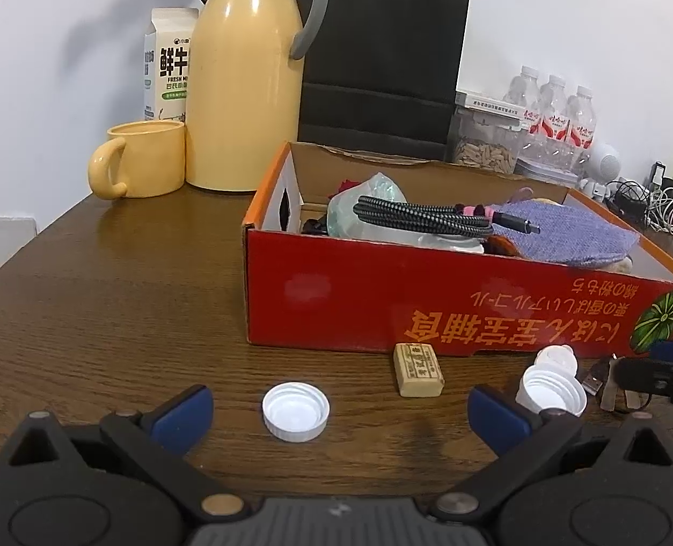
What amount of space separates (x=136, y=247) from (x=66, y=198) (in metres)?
0.568

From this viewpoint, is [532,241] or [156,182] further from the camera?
[156,182]

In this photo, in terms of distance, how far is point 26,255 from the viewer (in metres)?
0.283

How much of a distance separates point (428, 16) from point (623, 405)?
53.6cm

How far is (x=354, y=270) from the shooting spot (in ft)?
0.639

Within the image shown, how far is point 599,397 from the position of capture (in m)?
0.204

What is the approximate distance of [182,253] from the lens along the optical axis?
31.0 cm

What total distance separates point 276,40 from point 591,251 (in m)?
0.366

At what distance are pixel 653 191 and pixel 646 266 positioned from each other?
604 mm

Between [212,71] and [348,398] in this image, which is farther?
[212,71]

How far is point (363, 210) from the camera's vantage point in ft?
0.766

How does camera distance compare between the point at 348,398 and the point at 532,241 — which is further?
the point at 532,241

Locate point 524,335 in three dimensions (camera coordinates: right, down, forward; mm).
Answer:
(114, 37, 222)

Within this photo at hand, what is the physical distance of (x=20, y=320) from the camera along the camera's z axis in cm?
20.9

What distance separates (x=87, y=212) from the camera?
0.372m

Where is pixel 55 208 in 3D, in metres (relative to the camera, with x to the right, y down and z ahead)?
(-0.608, -0.145, 0.704)

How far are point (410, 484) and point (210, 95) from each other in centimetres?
41.4

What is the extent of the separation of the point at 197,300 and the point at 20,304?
139mm

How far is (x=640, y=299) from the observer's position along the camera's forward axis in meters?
0.211

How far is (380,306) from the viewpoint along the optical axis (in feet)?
0.680

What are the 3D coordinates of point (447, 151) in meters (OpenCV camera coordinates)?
(0.175, -0.194, 0.602)

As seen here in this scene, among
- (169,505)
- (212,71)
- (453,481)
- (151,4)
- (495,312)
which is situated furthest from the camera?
(151,4)

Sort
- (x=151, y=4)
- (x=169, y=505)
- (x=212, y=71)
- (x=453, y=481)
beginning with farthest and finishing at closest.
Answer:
1. (x=151, y=4)
2. (x=212, y=71)
3. (x=453, y=481)
4. (x=169, y=505)
